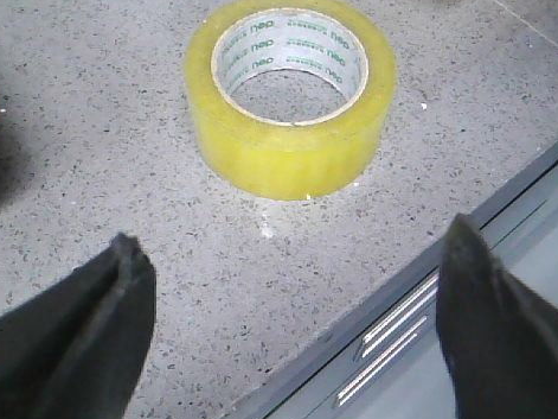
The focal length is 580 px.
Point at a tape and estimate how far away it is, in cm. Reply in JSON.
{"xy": [262, 33], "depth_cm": 33.6}
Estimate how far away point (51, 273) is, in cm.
28.2
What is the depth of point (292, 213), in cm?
30.9
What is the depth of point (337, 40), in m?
0.330
